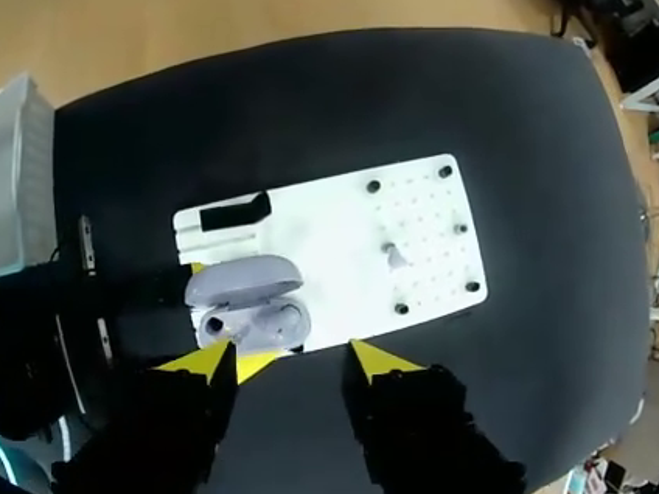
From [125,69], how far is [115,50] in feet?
0.481

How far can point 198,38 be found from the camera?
106.9cm

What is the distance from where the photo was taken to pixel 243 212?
0.926 feet

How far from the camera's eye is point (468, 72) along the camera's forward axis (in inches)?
13.27

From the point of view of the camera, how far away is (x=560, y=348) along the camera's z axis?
1.076ft

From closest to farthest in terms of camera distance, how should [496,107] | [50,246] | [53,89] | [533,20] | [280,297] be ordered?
[280,297]
[50,246]
[496,107]
[53,89]
[533,20]

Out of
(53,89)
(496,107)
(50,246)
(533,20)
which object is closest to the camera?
(50,246)

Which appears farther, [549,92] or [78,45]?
[78,45]

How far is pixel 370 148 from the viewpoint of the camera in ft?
1.061

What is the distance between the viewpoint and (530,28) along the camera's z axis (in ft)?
3.865

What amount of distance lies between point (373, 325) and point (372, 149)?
174 mm

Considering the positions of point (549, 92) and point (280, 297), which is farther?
point (549, 92)

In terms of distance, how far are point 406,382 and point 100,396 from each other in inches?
5.79

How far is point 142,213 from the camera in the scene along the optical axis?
0.304m

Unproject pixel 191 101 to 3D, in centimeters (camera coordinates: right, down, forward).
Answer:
(-14.9, -15.9, 31.3)

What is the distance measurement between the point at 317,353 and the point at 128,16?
1667 millimetres

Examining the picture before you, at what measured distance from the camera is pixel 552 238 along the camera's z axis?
33.4 cm

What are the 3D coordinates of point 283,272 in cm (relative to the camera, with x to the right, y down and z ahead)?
(-1.7, 1.0, 12.5)

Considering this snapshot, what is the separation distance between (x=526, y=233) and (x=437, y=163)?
0.445 ft

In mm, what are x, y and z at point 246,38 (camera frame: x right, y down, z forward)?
(-318, -828, 1085)

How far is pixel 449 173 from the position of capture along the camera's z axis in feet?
1.021

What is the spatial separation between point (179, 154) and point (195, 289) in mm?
242

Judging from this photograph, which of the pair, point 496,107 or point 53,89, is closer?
point 496,107
